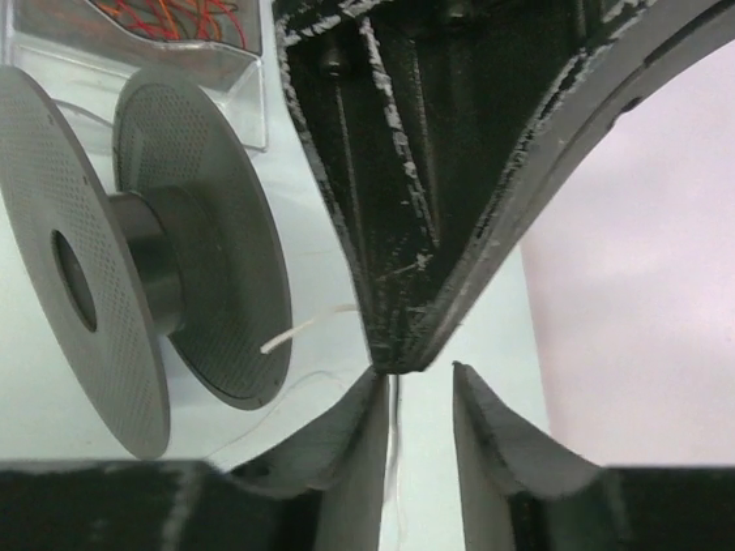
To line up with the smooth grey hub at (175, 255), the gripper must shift left.
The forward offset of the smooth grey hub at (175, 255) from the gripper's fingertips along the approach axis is 4.1 inches.
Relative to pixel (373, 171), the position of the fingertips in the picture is lower.
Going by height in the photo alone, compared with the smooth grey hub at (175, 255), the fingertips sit lower.
